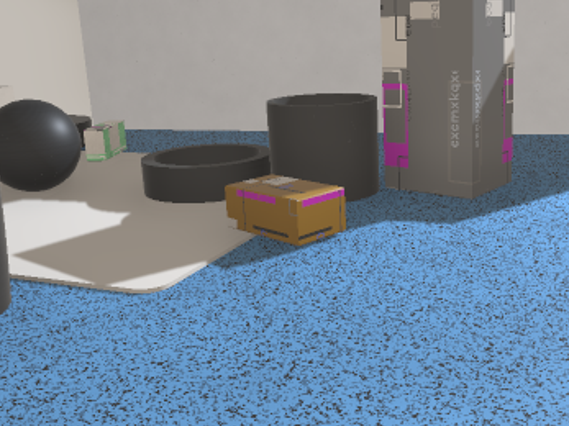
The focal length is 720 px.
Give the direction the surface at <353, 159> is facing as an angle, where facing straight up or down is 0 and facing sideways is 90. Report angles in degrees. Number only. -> 90
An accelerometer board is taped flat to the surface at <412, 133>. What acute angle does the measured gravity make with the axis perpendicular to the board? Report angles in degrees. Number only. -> 90
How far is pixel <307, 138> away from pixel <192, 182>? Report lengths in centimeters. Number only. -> 8.4
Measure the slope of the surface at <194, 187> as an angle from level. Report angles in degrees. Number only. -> 90
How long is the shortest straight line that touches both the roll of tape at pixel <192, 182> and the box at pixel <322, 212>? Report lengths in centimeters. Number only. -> 5.1
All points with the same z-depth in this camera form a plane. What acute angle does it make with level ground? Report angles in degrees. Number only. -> 75
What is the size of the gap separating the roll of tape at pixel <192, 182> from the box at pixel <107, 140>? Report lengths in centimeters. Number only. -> 11.8
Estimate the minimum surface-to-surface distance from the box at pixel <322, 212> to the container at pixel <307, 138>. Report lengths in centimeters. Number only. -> 2.7
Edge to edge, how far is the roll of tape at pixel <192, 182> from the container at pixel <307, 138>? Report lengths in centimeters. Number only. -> 0.5
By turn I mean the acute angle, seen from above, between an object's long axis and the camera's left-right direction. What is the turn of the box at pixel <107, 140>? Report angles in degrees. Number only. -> 83
